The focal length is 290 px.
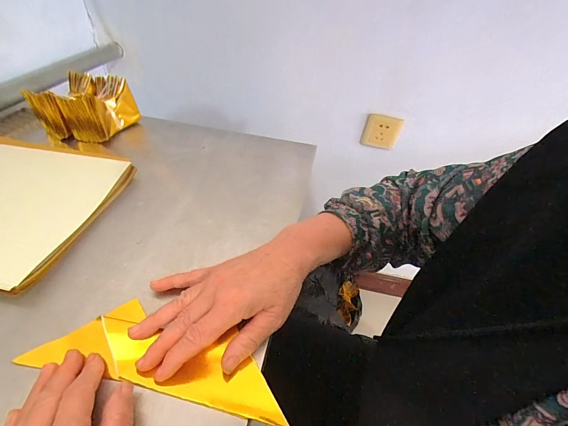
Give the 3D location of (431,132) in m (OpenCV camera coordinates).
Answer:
(0.402, -0.219, 0.815)

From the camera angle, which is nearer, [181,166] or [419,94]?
[181,166]

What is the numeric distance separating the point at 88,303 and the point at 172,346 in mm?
119

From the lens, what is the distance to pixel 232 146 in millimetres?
524

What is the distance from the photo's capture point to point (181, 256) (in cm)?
34.7

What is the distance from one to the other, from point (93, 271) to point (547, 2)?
86.2 centimetres

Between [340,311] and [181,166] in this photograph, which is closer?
[181,166]

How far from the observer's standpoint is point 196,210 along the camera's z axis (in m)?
0.41

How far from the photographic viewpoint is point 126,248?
350mm

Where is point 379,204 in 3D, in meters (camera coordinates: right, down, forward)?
(0.111, -0.010, 0.348)

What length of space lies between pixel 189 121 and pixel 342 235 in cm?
66.7

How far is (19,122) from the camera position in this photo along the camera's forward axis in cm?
53.6

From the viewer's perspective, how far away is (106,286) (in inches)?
12.36

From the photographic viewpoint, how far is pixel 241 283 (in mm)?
272

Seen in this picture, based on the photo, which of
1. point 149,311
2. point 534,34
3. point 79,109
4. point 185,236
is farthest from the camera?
point 534,34

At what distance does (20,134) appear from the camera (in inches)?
20.48

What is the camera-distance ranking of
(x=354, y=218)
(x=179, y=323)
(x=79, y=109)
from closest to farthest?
(x=179, y=323)
(x=354, y=218)
(x=79, y=109)

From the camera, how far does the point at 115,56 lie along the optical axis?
740 mm

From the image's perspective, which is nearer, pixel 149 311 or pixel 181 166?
pixel 149 311

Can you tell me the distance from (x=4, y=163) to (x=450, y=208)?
1.963 ft

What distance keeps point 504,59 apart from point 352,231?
0.62m

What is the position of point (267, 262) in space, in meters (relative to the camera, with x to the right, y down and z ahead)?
(-0.016, 0.048, 0.287)

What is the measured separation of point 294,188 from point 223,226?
0.440ft
